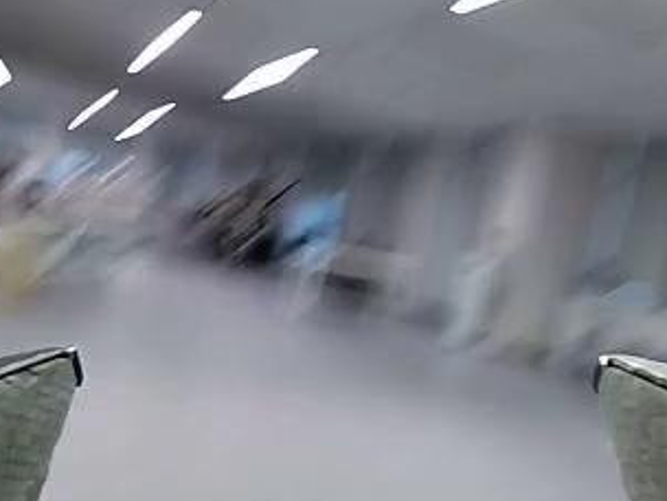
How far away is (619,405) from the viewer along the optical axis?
0.089m

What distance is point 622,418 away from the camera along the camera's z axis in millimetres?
89

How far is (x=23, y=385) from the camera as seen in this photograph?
0.086 meters

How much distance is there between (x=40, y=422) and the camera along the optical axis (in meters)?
0.089
